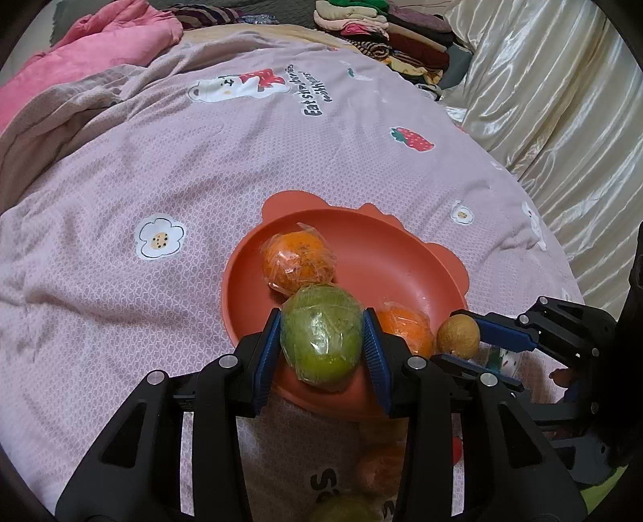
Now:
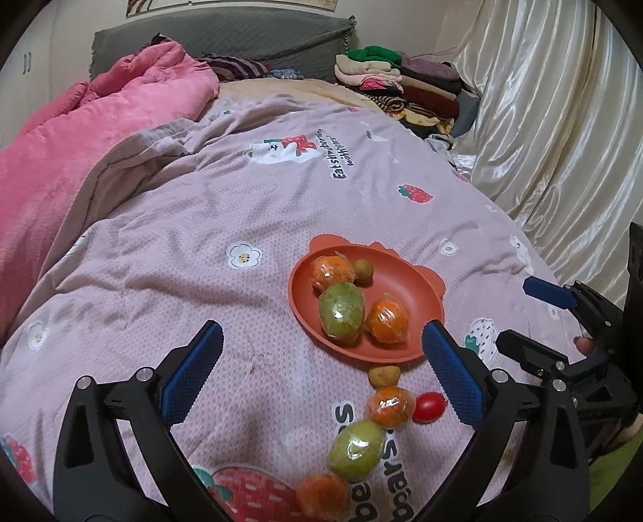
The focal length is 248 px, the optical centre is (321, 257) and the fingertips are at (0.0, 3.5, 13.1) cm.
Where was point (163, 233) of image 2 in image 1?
[58, 217]
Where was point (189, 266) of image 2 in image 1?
[83, 266]
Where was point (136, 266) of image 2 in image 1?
[29, 272]
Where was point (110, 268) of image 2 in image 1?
[10, 277]
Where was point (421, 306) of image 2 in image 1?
[437, 308]
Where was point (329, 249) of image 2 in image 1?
[292, 216]
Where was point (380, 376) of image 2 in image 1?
[378, 433]
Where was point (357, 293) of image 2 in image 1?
[349, 300]
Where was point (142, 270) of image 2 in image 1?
[33, 279]
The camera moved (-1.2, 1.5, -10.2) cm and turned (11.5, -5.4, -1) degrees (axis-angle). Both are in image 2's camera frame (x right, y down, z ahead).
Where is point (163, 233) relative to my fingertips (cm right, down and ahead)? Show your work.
In image 1: (58, 217)
Lens distortion: too large to triangulate
Estimated depth ≈ 22.5 cm
Right of the camera ≈ -16.8 cm
Down from the camera ≈ -2.6 cm
Offset = (right, down, depth) - fingertips = (-16.8, -2.6, 22.5) - (0.0, 3.5, 13.1) = (-16.8, -6.1, 9.4) cm
If I closed now, would that point be between the fingertips? no
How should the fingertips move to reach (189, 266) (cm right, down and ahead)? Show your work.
In image 1: (83, 266)
Lens distortion: too large to triangulate
Estimated depth ≈ 21.2 cm
Right of the camera ≈ -12.5 cm
Down from the camera ≈ 0.9 cm
Offset = (right, down, depth) - fingertips = (-12.5, 0.9, 21.2) - (0.0, 3.5, 13.1) = (-12.5, -2.6, 8.1) cm
If I closed now, would that point be between the fingertips? no
